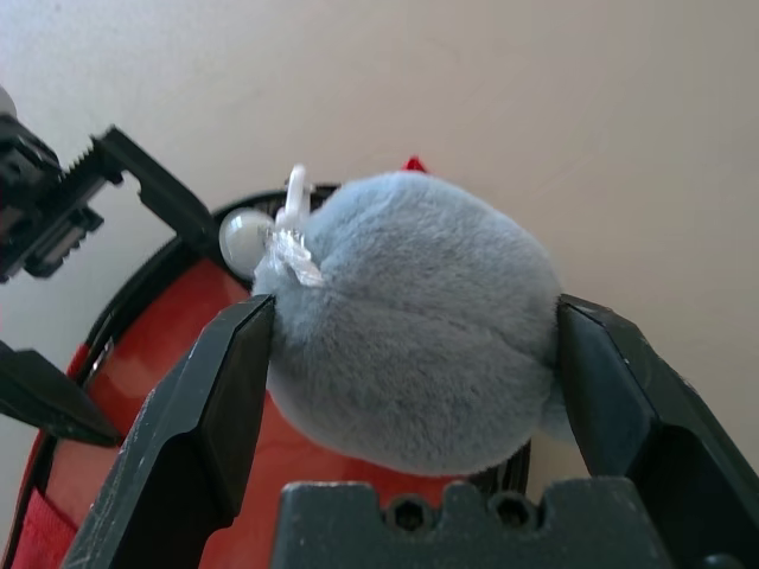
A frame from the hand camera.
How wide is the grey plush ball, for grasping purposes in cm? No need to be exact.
7cm.
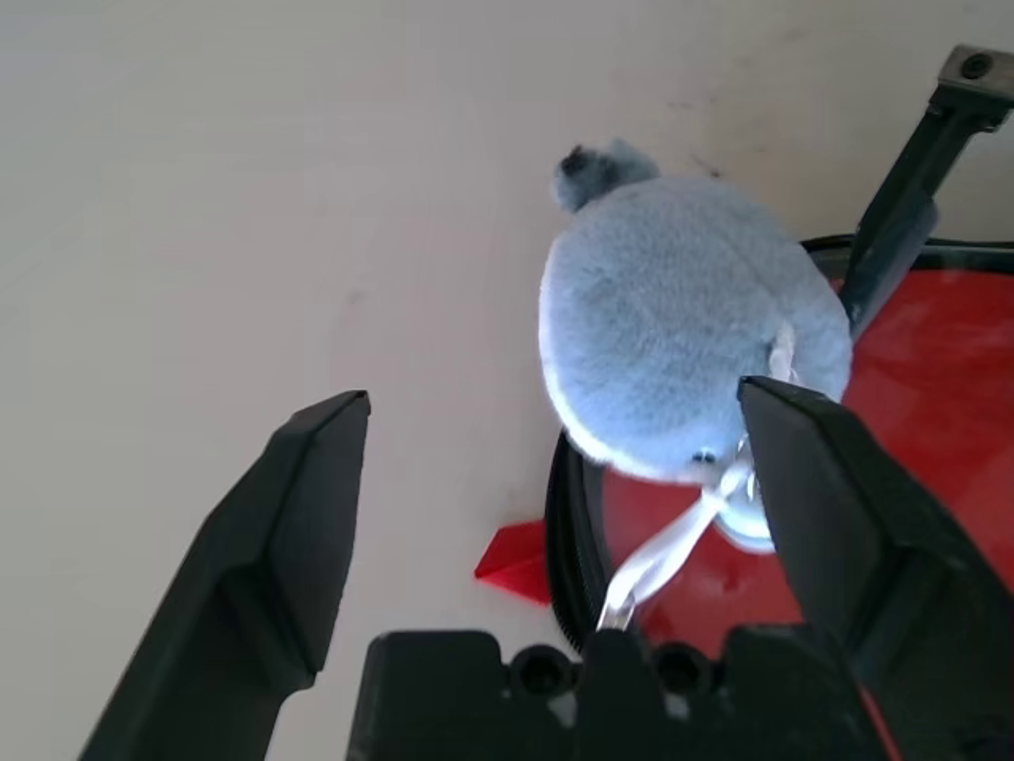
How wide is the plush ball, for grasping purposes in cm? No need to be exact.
8cm.
